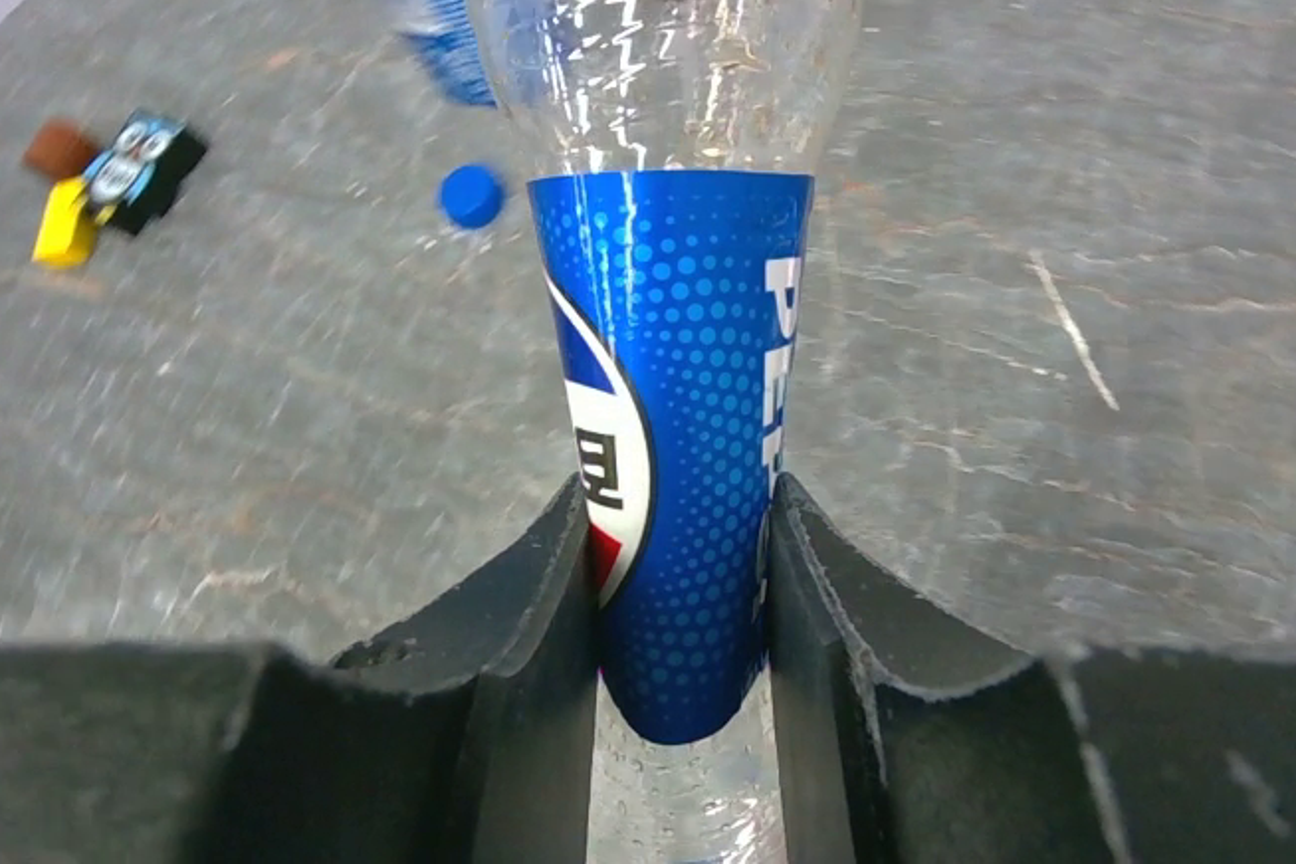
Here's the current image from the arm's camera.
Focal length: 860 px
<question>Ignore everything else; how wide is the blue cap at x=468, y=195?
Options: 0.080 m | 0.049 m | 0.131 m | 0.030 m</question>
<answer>0.030 m</answer>
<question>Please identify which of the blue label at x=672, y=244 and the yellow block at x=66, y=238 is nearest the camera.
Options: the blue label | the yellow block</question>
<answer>the blue label</answer>
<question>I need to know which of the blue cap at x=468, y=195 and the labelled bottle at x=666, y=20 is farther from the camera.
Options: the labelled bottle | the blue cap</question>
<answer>the blue cap</answer>
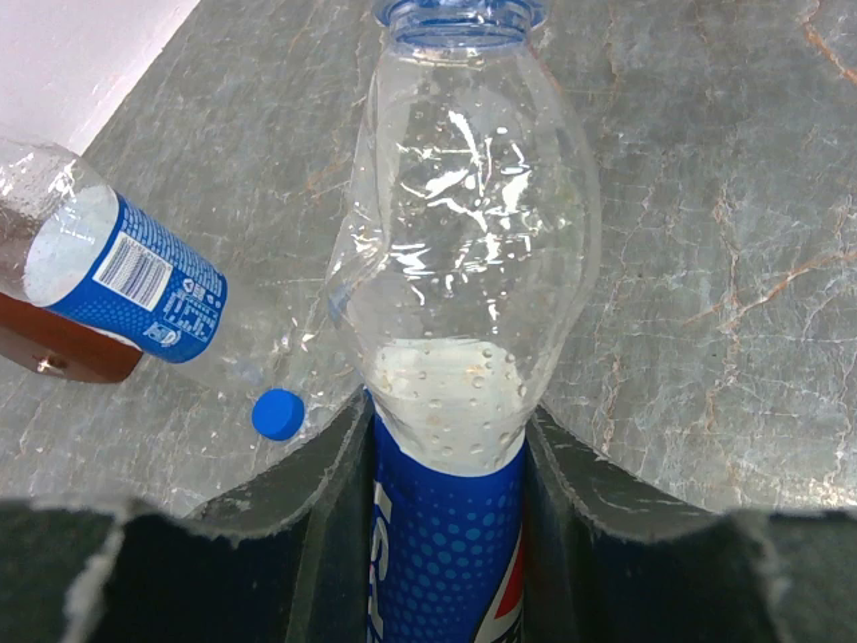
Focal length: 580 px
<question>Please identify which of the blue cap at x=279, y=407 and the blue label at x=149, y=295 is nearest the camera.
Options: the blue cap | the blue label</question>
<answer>the blue label</answer>
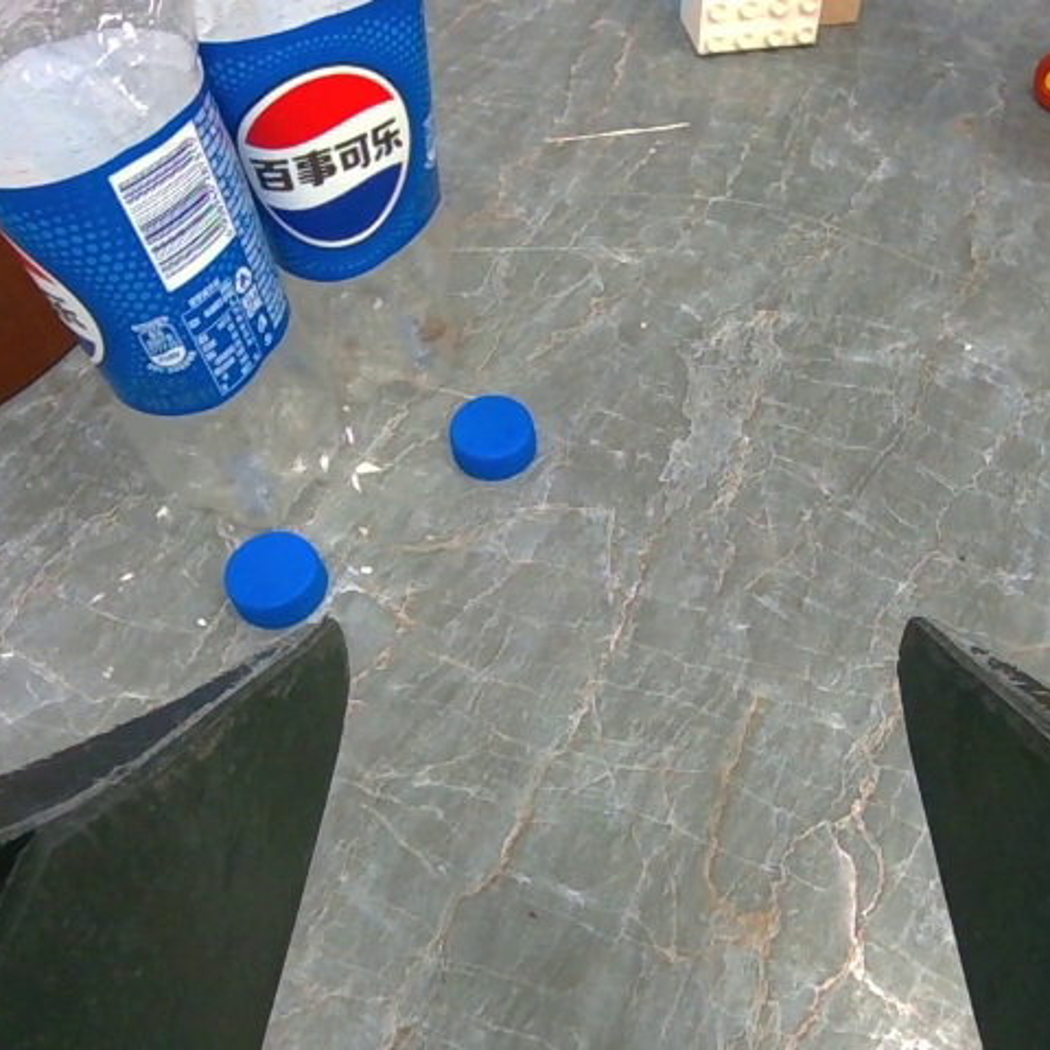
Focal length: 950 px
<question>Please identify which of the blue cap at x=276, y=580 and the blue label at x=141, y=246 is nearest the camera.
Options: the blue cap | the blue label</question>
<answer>the blue label</answer>
